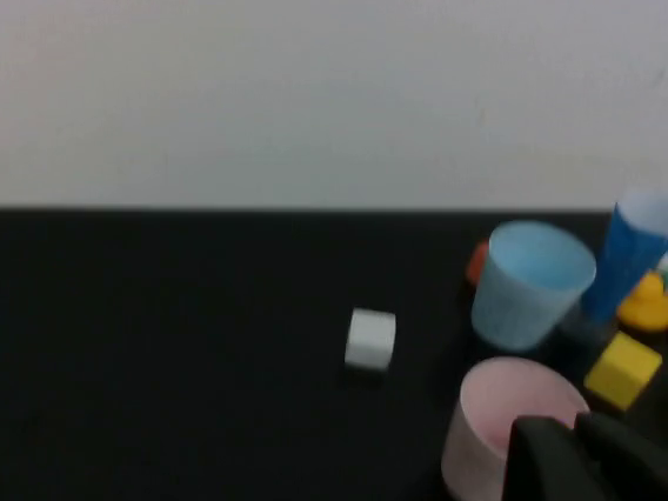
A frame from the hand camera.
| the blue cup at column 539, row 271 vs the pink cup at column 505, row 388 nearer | the pink cup |
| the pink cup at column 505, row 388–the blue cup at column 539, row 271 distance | 0.144 m |
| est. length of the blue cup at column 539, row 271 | 0.102 m |
